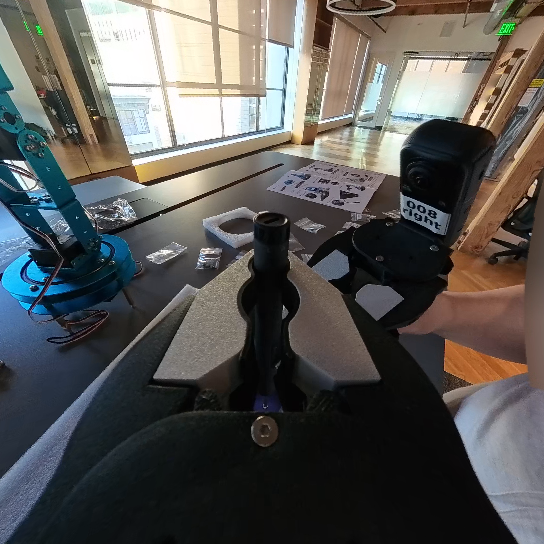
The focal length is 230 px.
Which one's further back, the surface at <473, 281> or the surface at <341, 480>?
The surface at <473, 281>
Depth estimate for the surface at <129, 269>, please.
296 mm
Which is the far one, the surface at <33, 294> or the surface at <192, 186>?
The surface at <192, 186>
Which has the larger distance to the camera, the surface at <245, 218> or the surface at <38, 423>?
The surface at <245, 218>
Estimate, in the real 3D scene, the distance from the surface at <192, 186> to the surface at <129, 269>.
455 mm
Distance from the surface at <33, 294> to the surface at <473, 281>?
2765 mm
